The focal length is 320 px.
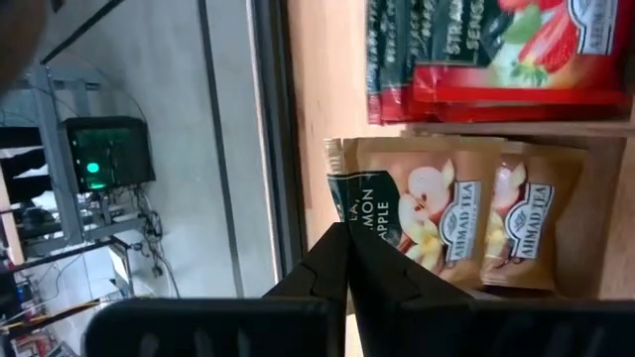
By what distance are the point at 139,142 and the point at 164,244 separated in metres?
0.804

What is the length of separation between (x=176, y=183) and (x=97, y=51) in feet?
4.911

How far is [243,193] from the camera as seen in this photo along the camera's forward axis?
175.7 cm

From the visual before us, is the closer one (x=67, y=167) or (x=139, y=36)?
(x=67, y=167)

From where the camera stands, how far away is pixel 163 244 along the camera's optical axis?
8.116 ft

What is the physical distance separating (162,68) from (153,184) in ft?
2.797

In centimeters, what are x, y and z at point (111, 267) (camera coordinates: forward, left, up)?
(263.7, 172.2, -70.4)

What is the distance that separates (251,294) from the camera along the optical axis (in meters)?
1.903

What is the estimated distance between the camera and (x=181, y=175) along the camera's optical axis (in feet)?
7.082

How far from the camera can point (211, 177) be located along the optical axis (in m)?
1.933

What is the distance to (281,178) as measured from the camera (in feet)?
0.793

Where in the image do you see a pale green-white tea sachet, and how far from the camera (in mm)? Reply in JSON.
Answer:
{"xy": [392, 214], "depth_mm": 109}

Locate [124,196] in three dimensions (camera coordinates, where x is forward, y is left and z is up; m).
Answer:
(2.365, 1.445, -0.108)

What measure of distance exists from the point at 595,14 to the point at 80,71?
3221 mm

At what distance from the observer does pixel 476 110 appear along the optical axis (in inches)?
4.38

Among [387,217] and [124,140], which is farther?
[124,140]

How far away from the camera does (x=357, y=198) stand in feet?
0.343

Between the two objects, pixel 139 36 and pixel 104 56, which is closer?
pixel 139 36
